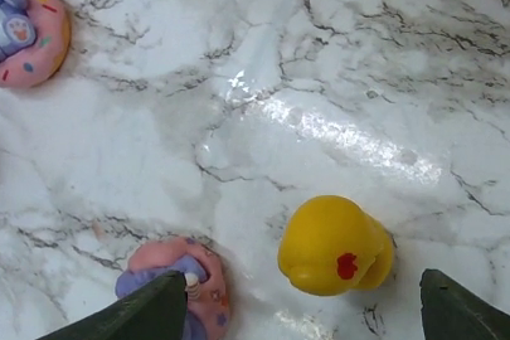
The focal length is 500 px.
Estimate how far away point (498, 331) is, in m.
0.095
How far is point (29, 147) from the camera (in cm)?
28.3
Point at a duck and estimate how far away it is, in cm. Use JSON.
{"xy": [335, 247], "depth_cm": 17.2}
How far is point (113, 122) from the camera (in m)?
0.267
